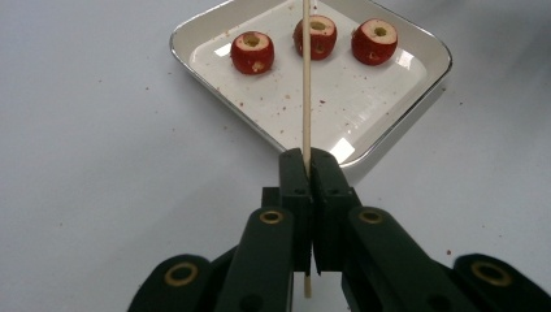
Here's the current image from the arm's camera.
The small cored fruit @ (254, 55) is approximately 2.8 centimeters in width.
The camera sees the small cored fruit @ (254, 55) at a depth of 17.7 centimeters.
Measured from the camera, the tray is 18.7 centimeters away.
